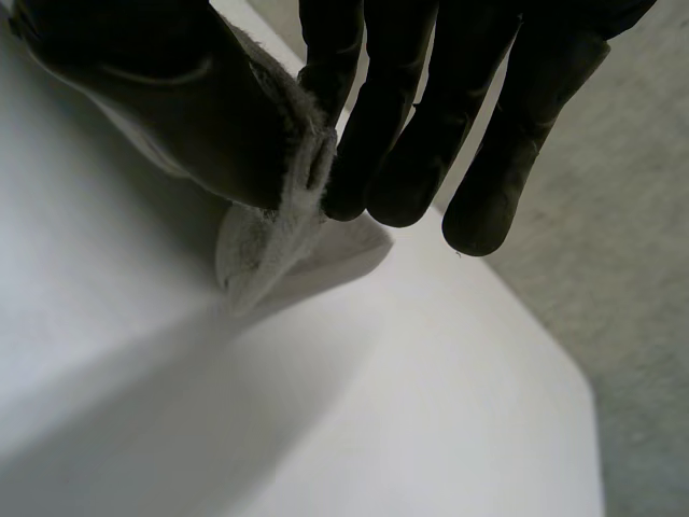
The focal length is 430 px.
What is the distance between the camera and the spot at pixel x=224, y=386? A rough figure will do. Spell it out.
Twenty-four centimetres.
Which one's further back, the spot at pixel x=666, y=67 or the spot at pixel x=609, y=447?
The spot at pixel x=609, y=447.
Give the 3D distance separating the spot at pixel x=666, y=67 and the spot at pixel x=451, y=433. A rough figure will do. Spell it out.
Fifty-one centimetres.
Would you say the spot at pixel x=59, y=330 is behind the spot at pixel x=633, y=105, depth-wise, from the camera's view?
No.
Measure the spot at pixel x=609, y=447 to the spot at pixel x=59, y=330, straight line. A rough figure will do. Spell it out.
Seventy-five centimetres.
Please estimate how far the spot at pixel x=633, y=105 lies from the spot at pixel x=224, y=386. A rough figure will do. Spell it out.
Fifty-nine centimetres.
